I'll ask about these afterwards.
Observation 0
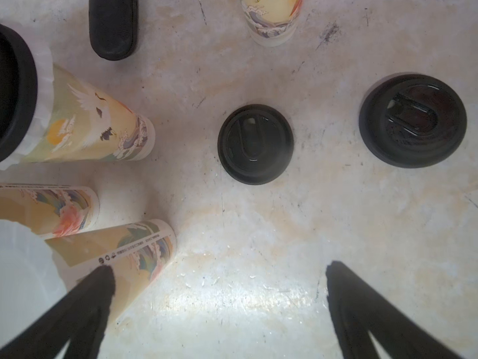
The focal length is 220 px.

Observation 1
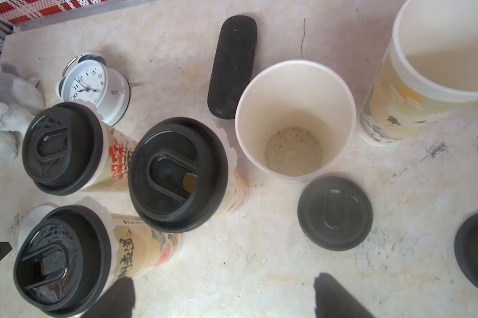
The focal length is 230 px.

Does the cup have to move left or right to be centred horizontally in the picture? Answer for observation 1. left
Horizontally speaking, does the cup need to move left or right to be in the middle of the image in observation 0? right
